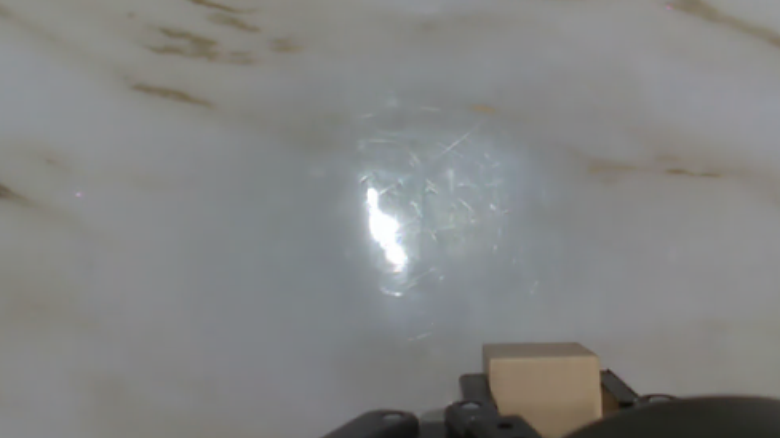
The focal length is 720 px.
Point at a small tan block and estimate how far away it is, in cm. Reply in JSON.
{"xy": [544, 373], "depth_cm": 16.8}
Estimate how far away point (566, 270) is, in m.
0.232
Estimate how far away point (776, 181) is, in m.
0.233
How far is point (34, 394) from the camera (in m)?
0.234
